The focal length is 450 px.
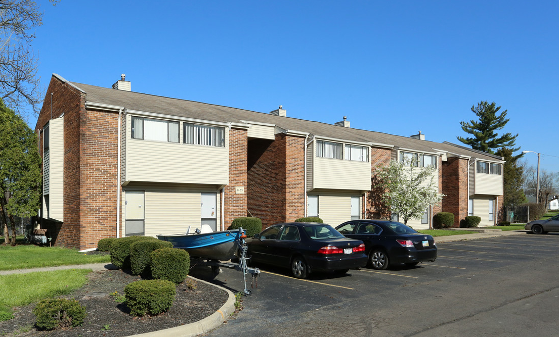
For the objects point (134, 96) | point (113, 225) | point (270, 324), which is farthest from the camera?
point (134, 96)

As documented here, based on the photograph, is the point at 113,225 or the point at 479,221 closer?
the point at 113,225

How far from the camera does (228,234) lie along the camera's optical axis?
35.7 feet

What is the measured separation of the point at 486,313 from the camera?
8340 mm

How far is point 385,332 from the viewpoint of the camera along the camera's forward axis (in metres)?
7.10

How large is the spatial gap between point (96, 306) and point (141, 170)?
35.5 ft

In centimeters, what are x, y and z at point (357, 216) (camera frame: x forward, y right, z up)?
(2787, 484, -299)

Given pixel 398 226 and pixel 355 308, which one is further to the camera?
pixel 398 226

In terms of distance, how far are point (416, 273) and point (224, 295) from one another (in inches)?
259

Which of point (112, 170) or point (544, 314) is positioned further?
point (112, 170)

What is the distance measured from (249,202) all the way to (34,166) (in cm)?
1139

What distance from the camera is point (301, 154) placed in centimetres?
2454

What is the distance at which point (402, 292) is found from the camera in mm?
10323

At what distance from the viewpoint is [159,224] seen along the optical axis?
19.6 m

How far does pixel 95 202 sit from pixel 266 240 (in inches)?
332

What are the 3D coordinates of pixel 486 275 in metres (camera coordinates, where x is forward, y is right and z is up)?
(12.81, 5.89, -3.05)

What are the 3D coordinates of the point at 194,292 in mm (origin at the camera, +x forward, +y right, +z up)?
(9434, -1801, -2634)

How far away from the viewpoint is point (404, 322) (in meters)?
7.66

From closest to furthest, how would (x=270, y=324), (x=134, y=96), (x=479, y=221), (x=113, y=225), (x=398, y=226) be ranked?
(x=270, y=324), (x=398, y=226), (x=113, y=225), (x=134, y=96), (x=479, y=221)

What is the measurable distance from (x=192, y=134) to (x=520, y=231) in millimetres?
26528

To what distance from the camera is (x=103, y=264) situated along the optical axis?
13.5 metres

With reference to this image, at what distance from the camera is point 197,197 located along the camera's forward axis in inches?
821

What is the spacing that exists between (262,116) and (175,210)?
10825 millimetres
